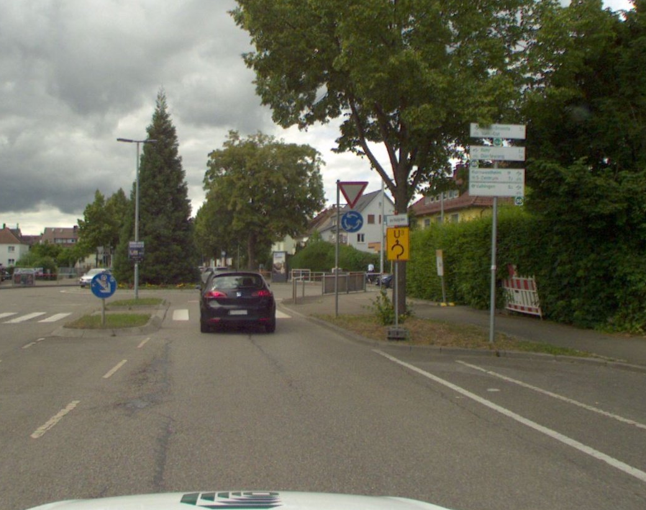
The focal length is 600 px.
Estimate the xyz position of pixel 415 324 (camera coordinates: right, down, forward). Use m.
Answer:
(1.83, 1.48, 13.51)

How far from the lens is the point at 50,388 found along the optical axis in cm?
711

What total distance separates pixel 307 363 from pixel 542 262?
8265 mm

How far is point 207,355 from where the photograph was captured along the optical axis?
32.5 ft

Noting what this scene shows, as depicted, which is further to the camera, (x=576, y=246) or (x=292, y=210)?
(x=292, y=210)

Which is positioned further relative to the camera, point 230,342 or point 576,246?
point 576,246

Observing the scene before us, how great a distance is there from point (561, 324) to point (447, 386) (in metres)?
7.68

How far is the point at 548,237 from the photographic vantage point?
49.5 ft

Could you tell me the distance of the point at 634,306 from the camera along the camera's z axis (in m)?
13.4

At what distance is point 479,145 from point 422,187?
290cm

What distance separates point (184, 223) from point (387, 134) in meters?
24.5

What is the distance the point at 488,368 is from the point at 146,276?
96.3 ft

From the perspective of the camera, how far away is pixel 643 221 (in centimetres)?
1229

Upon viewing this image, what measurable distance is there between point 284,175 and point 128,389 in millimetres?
54035

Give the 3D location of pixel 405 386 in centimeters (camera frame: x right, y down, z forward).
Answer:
(93, 161, 770)

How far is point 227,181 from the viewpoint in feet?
189

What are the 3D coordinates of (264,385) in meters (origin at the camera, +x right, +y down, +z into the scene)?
(-0.80, 1.63, 7.57)

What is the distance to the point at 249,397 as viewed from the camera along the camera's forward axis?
22.5 feet

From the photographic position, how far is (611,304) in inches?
539

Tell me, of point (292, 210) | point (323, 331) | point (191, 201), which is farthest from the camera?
point (292, 210)

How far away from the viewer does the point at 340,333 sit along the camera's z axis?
1308 centimetres

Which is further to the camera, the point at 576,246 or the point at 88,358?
the point at 576,246

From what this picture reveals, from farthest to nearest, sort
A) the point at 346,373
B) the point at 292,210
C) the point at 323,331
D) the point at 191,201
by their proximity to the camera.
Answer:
the point at 292,210
the point at 191,201
the point at 323,331
the point at 346,373
